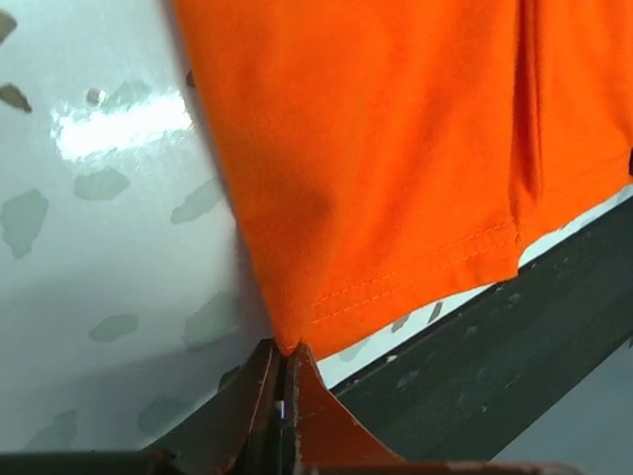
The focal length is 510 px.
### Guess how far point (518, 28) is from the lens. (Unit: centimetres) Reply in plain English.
The depth is 17.2cm.

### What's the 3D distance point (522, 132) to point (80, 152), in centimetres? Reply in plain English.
Roughly 14.7cm in a straight line.

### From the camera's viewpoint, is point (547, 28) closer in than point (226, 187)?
No.

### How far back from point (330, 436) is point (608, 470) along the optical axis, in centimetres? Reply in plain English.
It's 35.3cm farther away.

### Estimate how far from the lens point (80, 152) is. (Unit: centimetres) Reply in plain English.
It's 10.6cm away.

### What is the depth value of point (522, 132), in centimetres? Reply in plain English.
It's 18.4cm away.

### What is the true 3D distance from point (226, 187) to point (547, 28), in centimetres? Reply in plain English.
Best guess: 12.3cm.

